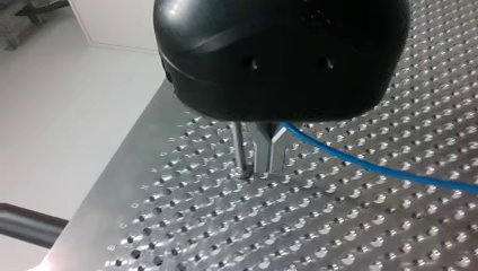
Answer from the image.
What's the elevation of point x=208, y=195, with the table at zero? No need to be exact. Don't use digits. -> Zero centimetres
